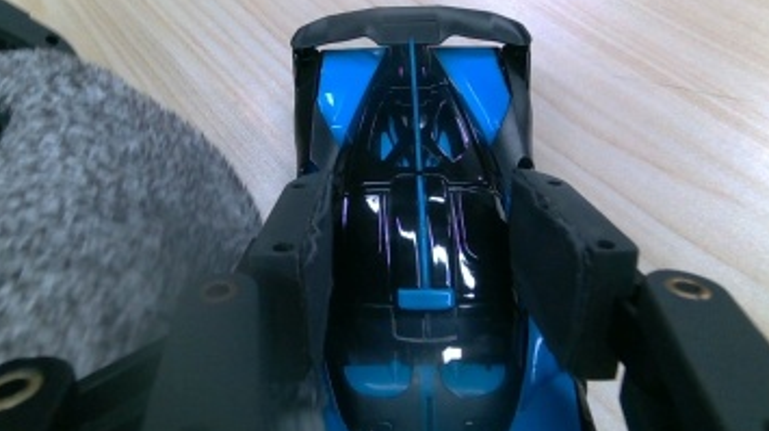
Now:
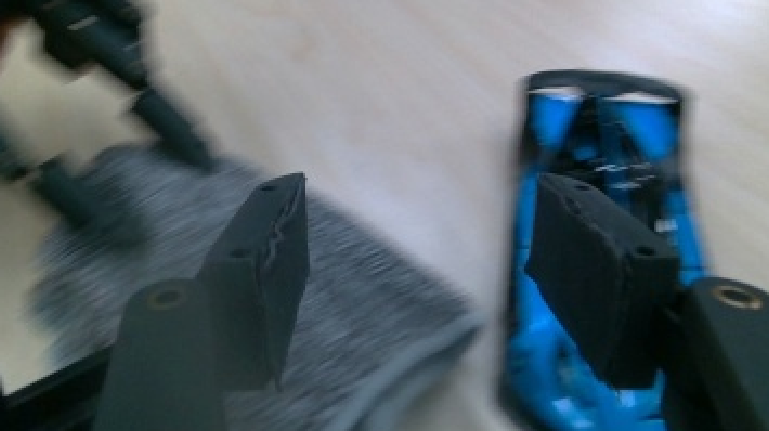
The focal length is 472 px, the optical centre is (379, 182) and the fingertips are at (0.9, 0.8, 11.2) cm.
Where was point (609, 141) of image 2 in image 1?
[425, 117]
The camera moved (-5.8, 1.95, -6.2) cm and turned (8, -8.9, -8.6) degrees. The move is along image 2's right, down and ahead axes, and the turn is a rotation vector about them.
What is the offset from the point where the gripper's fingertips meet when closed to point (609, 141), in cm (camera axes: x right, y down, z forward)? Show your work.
In image 1: (425, 117)
Lens distortion: small
Corrected for the turn = (425, 117) rotated by (-8, 8.9, 8.6) degrees = (504, 196)
Disparity in x = 504 - 609 = -105 px
Pixels from centre = 504 - 379 = 125 px
Depth = (focal length * move right - pixels from centre * move ahead) / disparity = (472 * (-5.8) - 125 * (-6.2)) / (-105) = (-2737.6 - (-775)) / (-105) = -1962.6 / (-105) = 18.7 cm
Right of the camera = (x - centre x) * depth / focal length = (609 - 379) * 18.7 / 472 = 9.1 cm
Down from the camera = (y - centre y) * depth / focal length = (141 - 182) * 18.7 / 472 = -1.6 cm
Offset = (right, down, depth) - fingertips = (9.1, -1.6, 18.7) - (0.9, 0.8, 11.2) = (8.2, -2.4, 7.5) cm
Is that point where the fingertips would close? no
